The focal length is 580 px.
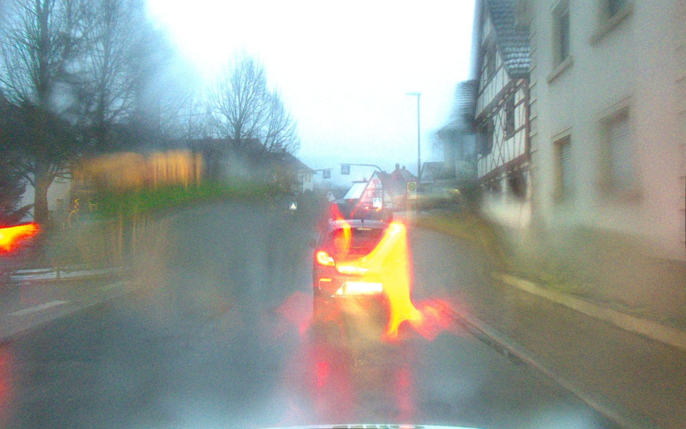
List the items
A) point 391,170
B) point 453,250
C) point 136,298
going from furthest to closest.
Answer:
point 391,170 > point 453,250 > point 136,298

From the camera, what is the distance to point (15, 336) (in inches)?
294

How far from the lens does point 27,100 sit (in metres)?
17.8

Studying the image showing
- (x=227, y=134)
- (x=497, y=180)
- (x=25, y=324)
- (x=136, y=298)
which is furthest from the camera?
(x=227, y=134)

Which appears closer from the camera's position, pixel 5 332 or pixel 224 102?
pixel 5 332

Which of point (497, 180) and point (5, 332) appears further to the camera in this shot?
point (497, 180)

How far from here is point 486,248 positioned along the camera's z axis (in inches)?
728

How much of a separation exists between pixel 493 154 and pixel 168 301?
13.2 metres

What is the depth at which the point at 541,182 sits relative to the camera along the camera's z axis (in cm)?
1334

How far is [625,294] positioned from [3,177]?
23.5m

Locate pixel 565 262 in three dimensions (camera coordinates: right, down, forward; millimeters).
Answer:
(3704, 836, 9873)

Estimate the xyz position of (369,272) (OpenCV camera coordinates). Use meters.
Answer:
(0.31, 0.87, 8.59)

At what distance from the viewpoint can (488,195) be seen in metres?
20.9

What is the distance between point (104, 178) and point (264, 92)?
16.9 meters

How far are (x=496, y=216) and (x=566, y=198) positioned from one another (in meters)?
7.81

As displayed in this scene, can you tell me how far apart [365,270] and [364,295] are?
359 millimetres

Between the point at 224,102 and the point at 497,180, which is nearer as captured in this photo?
the point at 497,180

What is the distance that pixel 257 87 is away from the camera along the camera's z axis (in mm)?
38341

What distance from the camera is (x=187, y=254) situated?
65.9 ft

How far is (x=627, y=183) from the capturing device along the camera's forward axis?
9.13 meters

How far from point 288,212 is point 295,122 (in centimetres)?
2559

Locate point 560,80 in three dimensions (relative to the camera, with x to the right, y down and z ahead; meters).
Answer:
(4.37, -2.56, 11.94)

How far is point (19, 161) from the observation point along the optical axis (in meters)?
24.7
